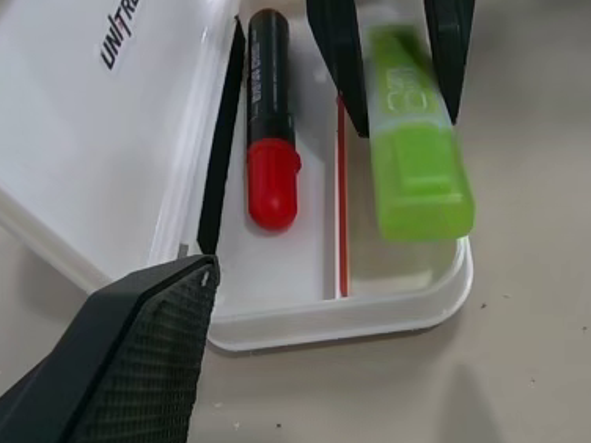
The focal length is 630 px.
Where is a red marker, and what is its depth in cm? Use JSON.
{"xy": [271, 115], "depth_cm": 22.8}
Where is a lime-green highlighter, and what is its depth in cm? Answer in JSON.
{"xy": [415, 140], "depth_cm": 17.7}
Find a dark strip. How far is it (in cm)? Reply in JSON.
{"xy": [222, 129], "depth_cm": 23.7}
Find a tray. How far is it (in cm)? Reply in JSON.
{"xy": [359, 310], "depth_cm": 17.3}
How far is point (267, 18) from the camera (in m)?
0.265
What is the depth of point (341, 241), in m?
0.205
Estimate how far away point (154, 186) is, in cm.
19.9
